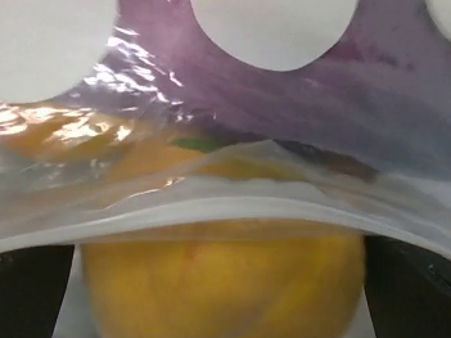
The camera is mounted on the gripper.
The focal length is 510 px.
Q: In the approach direction, what's the distance between the fingertips and the bag @ (150, 59)?
A: 0.021 m forward.
Q: how far is the bag @ (150, 59) off the gripper centerline, left or right?
A: 0.015 m left.
